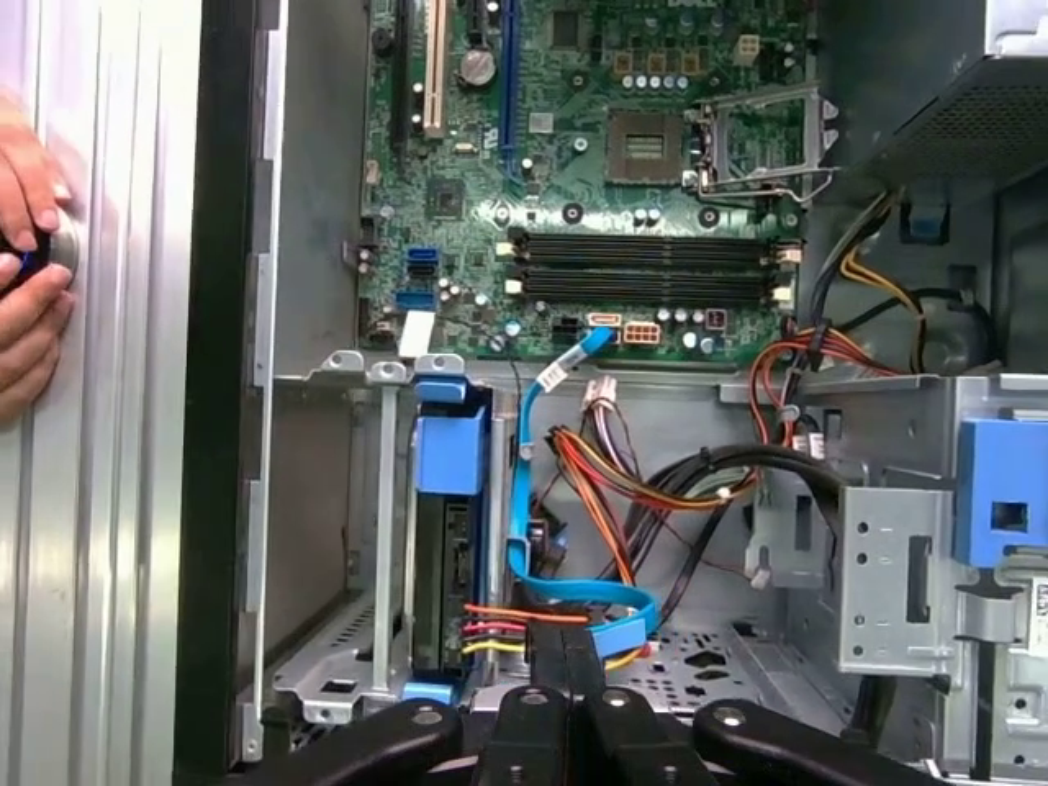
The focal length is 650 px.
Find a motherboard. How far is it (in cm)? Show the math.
Location: (583, 164)
Opposite edges: (366, 172), (793, 183)
Apparent size = √((793 - 366)² + (183 - 172)²) = 427 px
Actual size ≈ 23.6 cm
Depth = focal length · actual size / apparent size = 650 · 23.6 / 427 = 35.9 cm
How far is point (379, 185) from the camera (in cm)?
36.9
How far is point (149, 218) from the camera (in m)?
0.395
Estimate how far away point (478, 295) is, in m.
0.358
